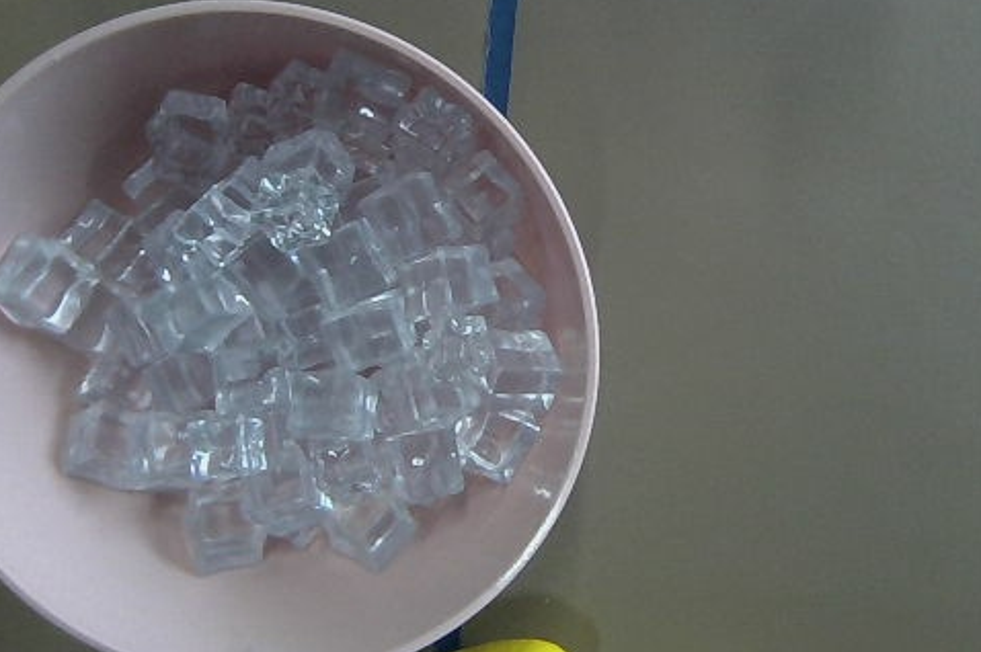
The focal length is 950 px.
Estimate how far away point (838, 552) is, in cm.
38.2
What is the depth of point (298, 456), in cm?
31.7
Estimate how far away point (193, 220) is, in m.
0.301
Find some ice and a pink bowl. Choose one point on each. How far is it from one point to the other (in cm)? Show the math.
Ice: pixel (224, 540), depth ≈ 32.7 cm
Pink bowl: pixel (89, 552), depth ≈ 30.7 cm
Offset in the image plane ≈ 3.6 cm
Depth offset = 32.7 - 30.7 = 2.0 cm
Total distance = √(offset in the image plane² + depth offset²) = √(3.6² + 2.0²) = 4.1 cm
